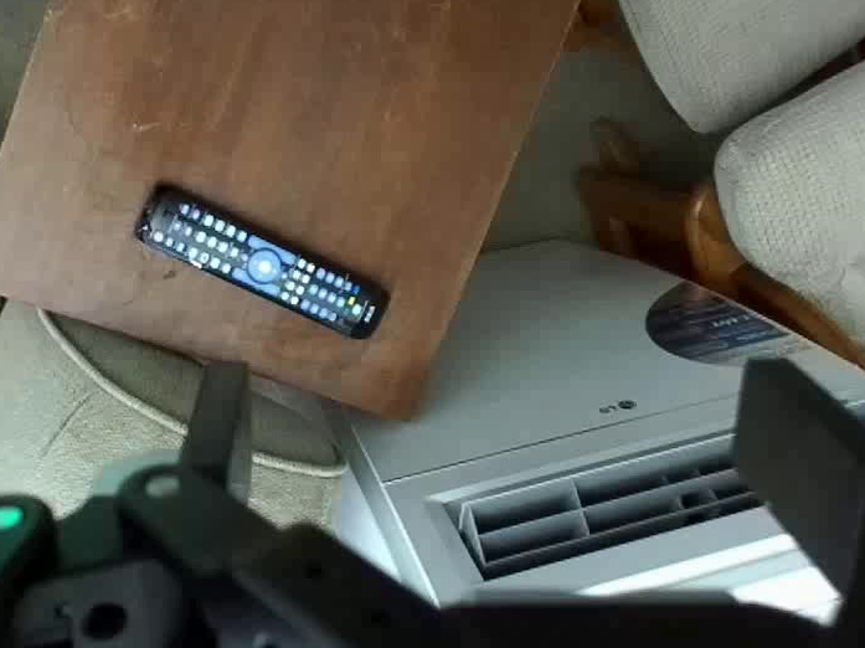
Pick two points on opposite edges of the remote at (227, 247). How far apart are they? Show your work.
Physical size ≈ 21.2 cm
Edges: (144, 210), (381, 316)
Size in the image = √((381 - 144)² + (316 - 210)²) = 260 px
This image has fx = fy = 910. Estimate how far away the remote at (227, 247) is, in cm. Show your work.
Distance from the camera = focal length · physical size / size in the image = 910 · 21.2 / 260 = 74.2 cm
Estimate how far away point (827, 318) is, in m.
0.842
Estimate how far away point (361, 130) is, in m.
0.745
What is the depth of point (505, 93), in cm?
75.5
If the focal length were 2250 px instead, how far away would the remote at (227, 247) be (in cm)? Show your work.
Distance from the camera = focal length · physical size / size in the image = 2250 · 21.2 / 260 = 183.5 cm
